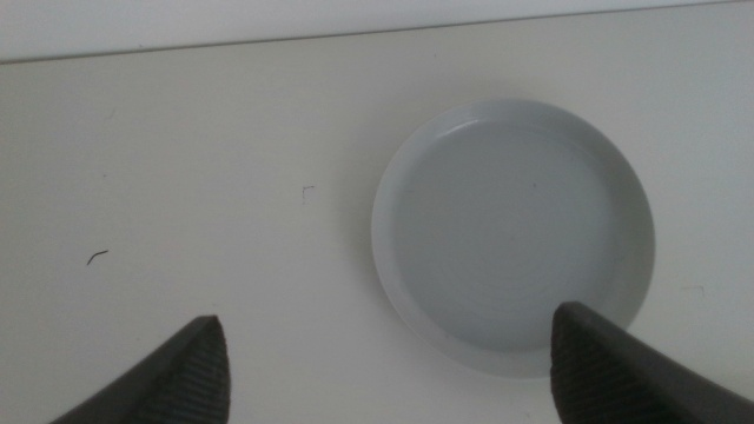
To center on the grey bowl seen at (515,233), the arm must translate right.
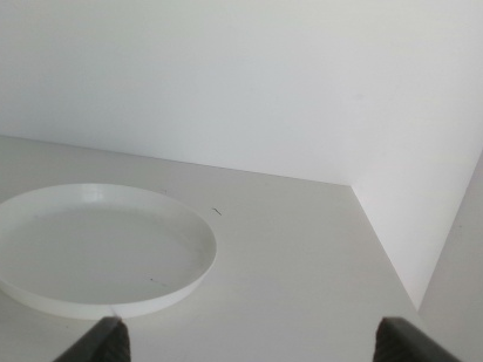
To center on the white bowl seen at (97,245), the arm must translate left.
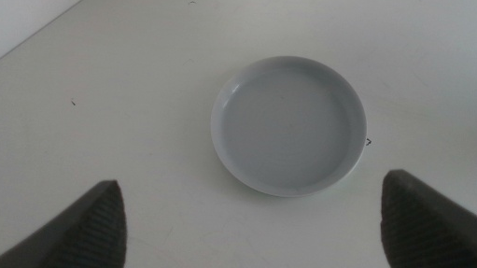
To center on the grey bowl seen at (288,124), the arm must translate right.
